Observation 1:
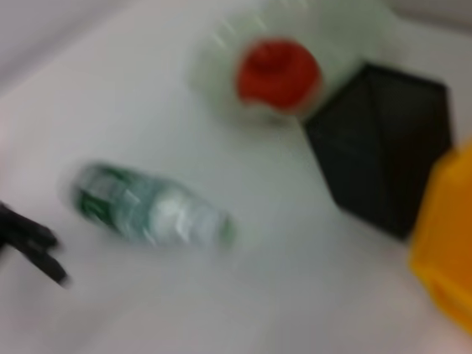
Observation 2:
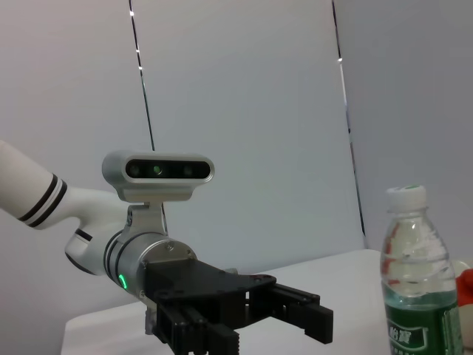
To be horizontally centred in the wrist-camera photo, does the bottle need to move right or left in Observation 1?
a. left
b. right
b. right

